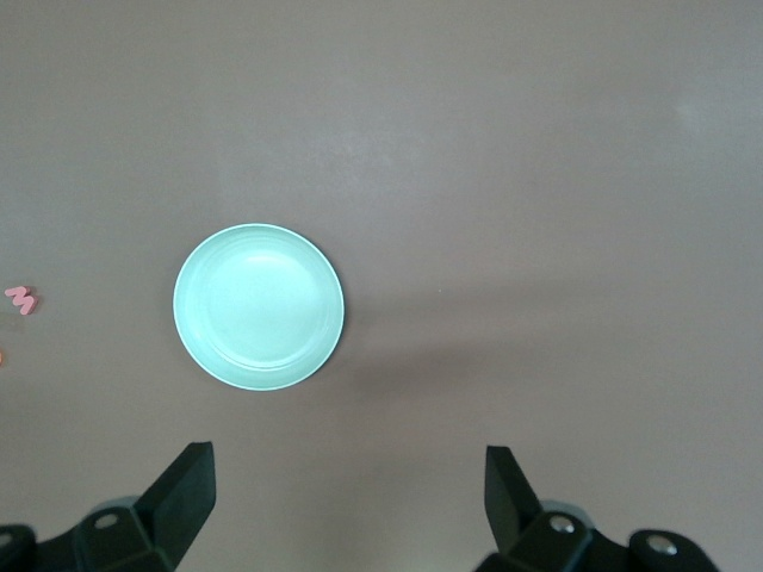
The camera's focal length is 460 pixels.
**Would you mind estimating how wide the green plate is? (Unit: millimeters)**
201 mm

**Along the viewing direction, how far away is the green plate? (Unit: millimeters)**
560 mm

